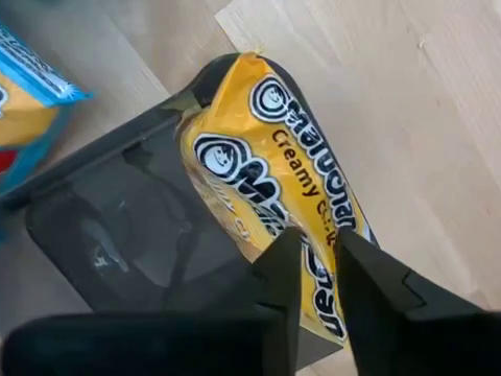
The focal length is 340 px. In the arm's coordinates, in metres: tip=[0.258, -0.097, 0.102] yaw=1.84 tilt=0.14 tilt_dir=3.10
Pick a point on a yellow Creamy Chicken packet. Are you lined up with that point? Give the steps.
Yellow Creamy Chicken packet: at (268, 181)
Spot straight below the gripper: (321, 236)
Error right in the image ≈ -0.019 m
Error up in the image ≈ 0.019 m
Image right, in the arm's axes = (cos(yaw), sin(yaw)) = (cos(1.84), sin(1.84)) = (-0.266, 0.964)
Image up, in the arm's axes = (-sin(yaw), cos(yaw)) = (-0.964, -0.266)
Move = error right × image right + error up × image up = -0.019 × (-0.266, 0.964) + 0.019 × (-0.964, -0.266) = (-0.013, -0.023) m
Target = tip + move = (0.258, -0.097) + (-0.013, -0.023) = (0.245, -0.120) m
Distance to move = √((-0.013)² + (-0.023)²) = 0.026 m
Lined up (within 0.02 m)? 0.026 ≥ 0.02, so no
